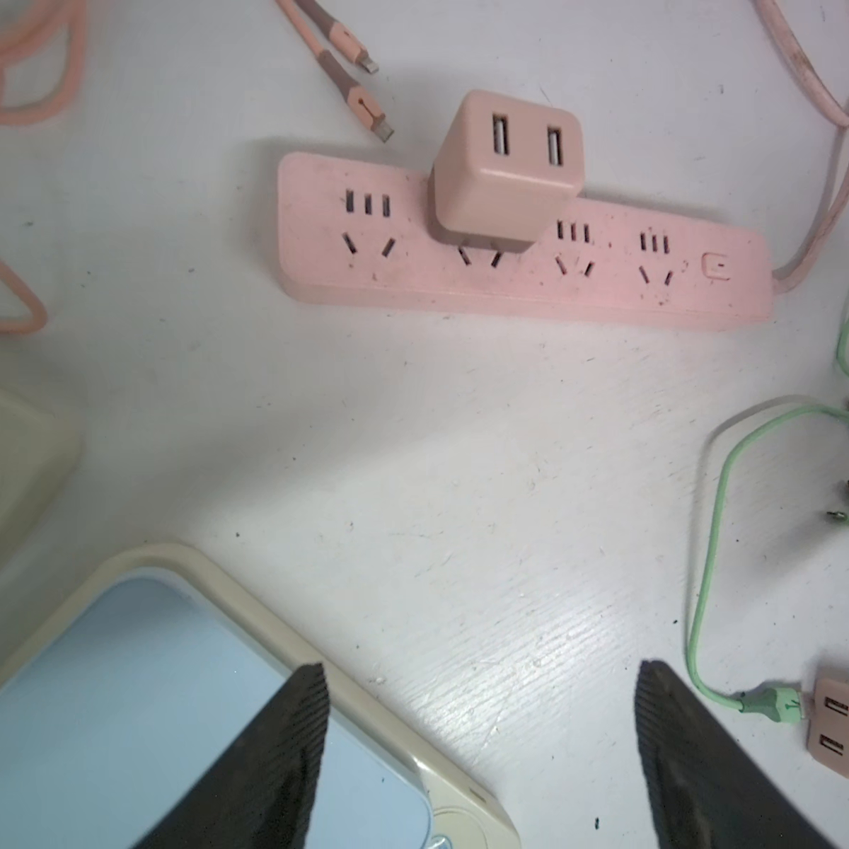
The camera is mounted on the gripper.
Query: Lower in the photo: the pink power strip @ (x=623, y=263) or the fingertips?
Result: The fingertips are lower in the photo.
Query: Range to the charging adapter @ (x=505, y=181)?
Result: About 145 millimetres.
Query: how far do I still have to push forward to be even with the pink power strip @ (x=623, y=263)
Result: 153 millimetres or so.
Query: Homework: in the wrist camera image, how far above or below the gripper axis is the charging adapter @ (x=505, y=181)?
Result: Should be 83 millimetres up.
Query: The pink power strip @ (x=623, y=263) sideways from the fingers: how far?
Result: 61 millimetres right, approximately.
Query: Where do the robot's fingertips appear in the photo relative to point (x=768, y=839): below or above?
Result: The robot's fingertips appear above point (x=768, y=839) in the photo.
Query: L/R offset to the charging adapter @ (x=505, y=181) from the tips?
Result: Close to 6 millimetres right.
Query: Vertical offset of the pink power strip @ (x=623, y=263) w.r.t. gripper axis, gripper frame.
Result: 50 millimetres up in the wrist view.
